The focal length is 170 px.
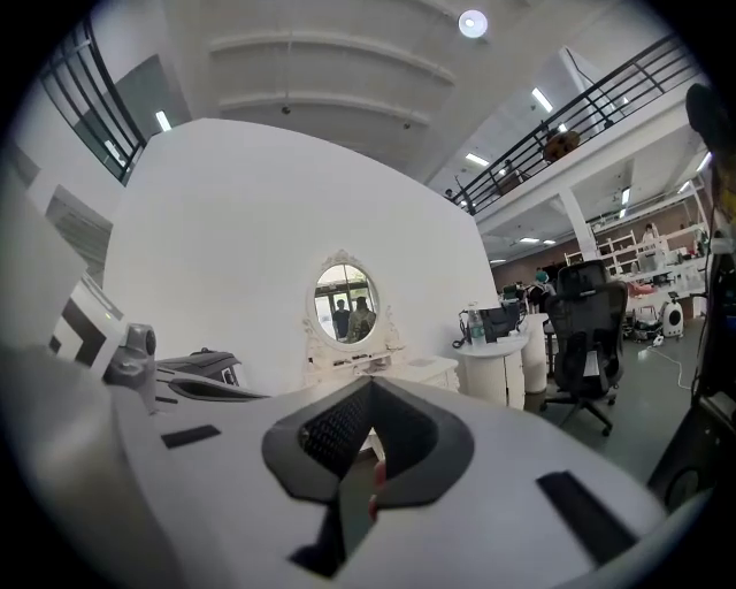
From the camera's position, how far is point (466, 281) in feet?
5.271

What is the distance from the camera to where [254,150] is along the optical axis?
1.083 meters

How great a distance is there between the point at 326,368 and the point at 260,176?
149.4 centimetres

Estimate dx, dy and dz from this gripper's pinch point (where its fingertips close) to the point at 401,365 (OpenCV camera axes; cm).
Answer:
(20.1, 40.8, 95.9)

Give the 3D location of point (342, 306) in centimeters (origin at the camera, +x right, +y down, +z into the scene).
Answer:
(-20.3, 9.1, 119.0)

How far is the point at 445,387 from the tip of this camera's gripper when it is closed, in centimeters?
99.5

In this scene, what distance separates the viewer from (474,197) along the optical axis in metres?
3.627

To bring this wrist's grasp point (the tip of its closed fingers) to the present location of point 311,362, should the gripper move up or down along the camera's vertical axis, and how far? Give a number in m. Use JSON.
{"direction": "down", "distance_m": 0.382}

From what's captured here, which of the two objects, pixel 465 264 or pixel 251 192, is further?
pixel 465 264

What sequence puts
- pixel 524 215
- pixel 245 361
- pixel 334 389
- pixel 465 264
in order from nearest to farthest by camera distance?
1. pixel 334 389
2. pixel 245 361
3. pixel 465 264
4. pixel 524 215

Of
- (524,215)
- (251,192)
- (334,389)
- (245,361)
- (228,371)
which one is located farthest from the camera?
(524,215)

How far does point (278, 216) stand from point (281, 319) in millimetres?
710

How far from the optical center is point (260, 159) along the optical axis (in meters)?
1.090

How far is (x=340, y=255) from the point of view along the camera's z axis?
119.8 centimetres

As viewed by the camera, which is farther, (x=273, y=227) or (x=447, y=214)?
(x=447, y=214)

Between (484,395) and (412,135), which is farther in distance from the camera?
(412,135)

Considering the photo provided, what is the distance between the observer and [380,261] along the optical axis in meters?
1.306

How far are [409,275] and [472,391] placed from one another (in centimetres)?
100.0

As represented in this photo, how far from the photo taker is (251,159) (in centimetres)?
106.0

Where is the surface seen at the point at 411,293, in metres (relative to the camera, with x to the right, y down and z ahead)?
(0.310, 0.004, 1.351)

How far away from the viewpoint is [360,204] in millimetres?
1339

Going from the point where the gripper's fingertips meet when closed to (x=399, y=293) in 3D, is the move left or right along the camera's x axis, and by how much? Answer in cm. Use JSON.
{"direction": "right", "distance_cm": 21.9}

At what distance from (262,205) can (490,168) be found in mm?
4325

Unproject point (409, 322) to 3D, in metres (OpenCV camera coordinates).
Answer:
(0.292, 0.223, 1.303)

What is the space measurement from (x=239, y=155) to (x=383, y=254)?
4.923ft

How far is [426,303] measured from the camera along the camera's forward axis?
1.387m

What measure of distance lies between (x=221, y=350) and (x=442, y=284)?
171.3 centimetres
